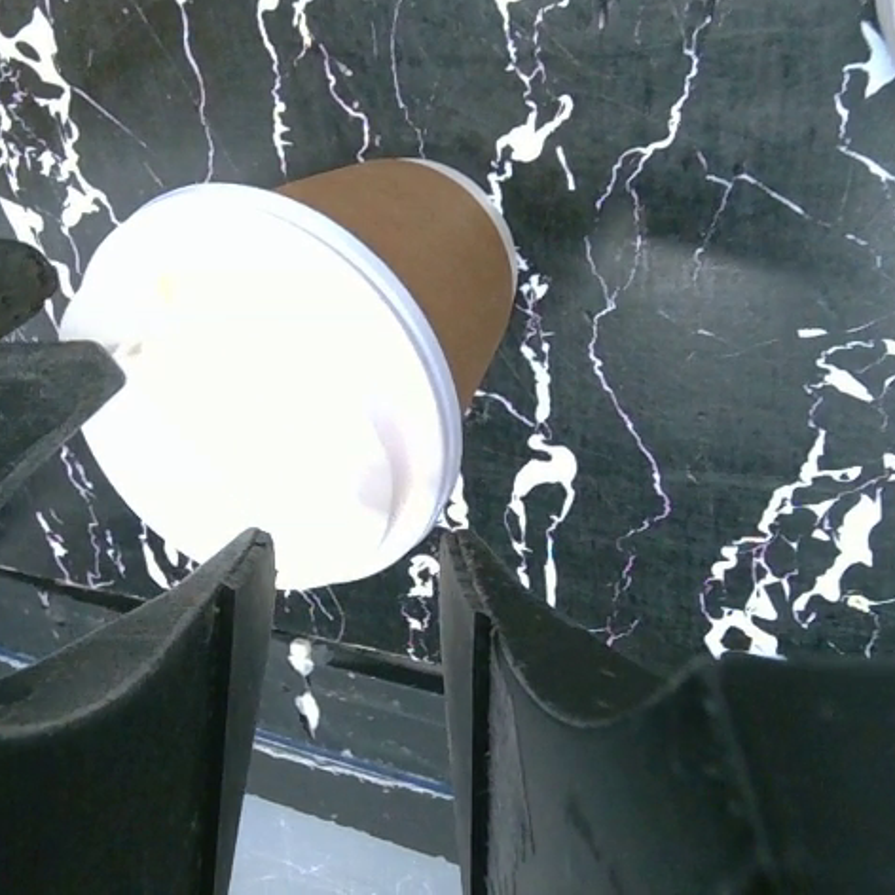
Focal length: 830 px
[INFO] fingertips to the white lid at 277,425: 2.8cm
